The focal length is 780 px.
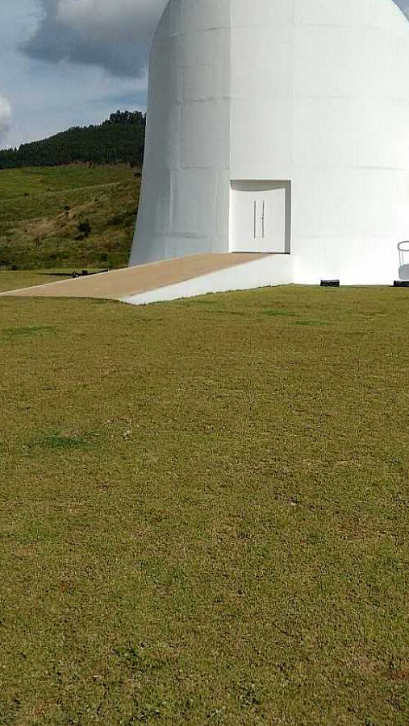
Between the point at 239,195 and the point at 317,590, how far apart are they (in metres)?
20.4

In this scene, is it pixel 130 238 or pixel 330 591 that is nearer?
pixel 330 591

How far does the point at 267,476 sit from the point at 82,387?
3.08 m

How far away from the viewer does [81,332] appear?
11.3 meters

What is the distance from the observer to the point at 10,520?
4488 millimetres

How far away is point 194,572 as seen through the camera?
151 inches

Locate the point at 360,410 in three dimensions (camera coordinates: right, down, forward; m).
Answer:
(1.36, 0.41, 6.71)

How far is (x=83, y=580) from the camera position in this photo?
378 centimetres

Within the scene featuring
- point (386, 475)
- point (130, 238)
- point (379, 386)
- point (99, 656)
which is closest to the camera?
point (99, 656)

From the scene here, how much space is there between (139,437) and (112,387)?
1735 mm

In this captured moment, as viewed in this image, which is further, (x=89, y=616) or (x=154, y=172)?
(x=154, y=172)

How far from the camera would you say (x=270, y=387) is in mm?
7602

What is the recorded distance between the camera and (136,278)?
1796 cm

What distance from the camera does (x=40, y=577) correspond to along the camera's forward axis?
12.5 feet

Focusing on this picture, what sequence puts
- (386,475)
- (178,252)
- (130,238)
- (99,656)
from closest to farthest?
1. (99,656)
2. (386,475)
3. (178,252)
4. (130,238)

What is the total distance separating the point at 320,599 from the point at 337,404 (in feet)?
11.4

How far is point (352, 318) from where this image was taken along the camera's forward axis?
43.5 ft

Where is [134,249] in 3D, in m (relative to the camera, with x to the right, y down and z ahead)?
(-2.38, -3.88, 26.68)

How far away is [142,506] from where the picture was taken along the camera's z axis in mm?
4649

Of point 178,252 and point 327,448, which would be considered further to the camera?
point 178,252

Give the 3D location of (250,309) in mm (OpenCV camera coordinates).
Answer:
(862, -996, 14506)

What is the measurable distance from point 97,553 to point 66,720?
1.27 metres

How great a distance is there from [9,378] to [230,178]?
52.4 feet
